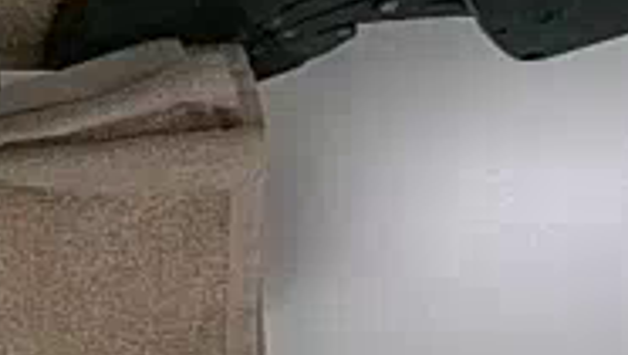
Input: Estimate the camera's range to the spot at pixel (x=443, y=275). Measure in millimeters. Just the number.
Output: 329
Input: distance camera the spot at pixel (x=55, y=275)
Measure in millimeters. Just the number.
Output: 235
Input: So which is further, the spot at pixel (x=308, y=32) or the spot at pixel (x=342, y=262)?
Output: spot at pixel (x=342, y=262)
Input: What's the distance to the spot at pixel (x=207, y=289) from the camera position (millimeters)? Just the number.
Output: 249
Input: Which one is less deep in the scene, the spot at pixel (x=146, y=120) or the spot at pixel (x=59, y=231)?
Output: spot at pixel (x=146, y=120)
